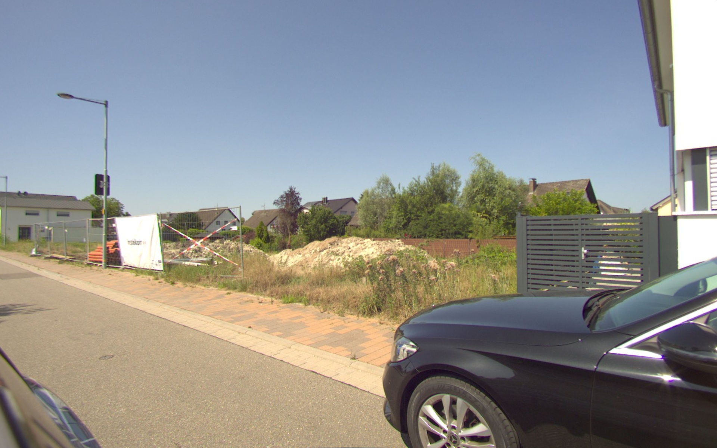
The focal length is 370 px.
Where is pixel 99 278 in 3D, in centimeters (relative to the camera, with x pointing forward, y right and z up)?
(1179, -800, -172)

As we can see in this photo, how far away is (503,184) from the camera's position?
1404 inches

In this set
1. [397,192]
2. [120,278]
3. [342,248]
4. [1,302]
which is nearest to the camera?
[1,302]

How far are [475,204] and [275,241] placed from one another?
29396 mm

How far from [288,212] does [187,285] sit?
141ft

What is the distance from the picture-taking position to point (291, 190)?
53176mm

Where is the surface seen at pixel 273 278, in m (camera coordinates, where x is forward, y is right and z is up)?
(8.78, -1.87, -1.29)

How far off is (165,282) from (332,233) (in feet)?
124

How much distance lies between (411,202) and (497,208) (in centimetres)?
842

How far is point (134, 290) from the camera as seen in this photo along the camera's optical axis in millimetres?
9351

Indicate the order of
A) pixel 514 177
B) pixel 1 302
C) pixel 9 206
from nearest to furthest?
pixel 1 302 < pixel 514 177 < pixel 9 206

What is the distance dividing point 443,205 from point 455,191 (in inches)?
101

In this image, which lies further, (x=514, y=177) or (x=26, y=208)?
(x=26, y=208)

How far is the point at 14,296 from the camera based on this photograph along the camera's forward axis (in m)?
8.68

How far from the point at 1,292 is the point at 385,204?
3643 centimetres

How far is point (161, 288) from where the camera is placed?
9.53 m

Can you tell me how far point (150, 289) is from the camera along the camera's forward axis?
9357 millimetres

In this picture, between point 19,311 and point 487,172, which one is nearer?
point 19,311

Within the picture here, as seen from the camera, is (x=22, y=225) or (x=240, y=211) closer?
(x=240, y=211)

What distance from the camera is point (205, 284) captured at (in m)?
9.53

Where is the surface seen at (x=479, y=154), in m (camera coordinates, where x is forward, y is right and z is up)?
(37.91, 12.91, 6.74)

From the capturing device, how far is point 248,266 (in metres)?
11.1

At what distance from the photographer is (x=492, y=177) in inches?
1465
